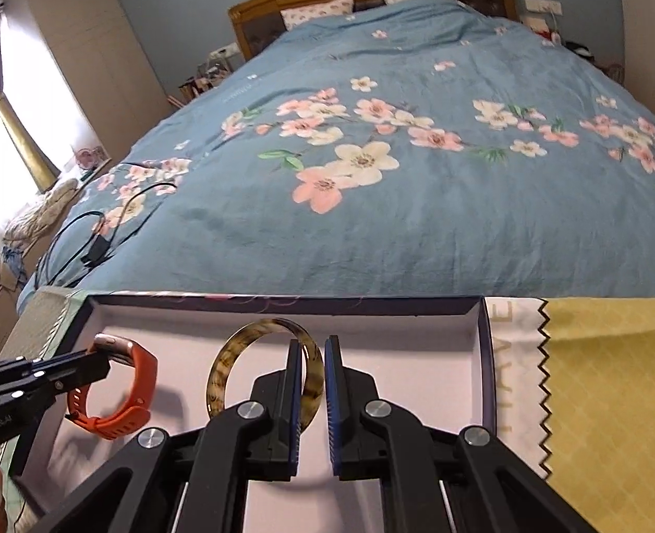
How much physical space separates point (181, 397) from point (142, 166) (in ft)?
3.043

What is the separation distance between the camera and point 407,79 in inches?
26.37

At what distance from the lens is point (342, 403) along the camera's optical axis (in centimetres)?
7.7

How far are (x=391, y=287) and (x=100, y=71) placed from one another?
2681 mm

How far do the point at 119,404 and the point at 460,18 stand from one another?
1.721 meters

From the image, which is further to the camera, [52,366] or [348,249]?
[348,249]

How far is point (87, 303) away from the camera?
0.740ft

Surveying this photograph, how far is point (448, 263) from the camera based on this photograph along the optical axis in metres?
0.293

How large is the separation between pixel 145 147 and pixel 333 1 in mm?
1386

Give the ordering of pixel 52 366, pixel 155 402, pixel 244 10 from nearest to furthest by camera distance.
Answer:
pixel 52 366
pixel 155 402
pixel 244 10

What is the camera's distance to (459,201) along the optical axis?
12.75 inches

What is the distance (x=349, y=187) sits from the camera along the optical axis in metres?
0.378

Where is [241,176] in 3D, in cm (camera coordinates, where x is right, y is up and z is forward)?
(-12.1, 12.8, 43.3)

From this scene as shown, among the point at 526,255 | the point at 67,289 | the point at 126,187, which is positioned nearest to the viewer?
the point at 526,255

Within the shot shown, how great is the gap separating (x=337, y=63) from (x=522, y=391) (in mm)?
955

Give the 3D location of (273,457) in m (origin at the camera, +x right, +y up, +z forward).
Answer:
(-0.011, -0.042, 0.061)

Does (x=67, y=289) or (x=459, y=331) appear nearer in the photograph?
(x=459, y=331)

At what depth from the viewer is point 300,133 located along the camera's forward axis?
0.480 m

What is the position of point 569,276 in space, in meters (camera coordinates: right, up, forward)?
(0.236, -0.009, 0.247)

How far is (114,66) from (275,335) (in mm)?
2777

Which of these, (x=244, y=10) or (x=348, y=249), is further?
(x=244, y=10)

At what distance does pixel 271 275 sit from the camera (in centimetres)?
35.3

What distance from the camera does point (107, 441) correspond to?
0.515ft
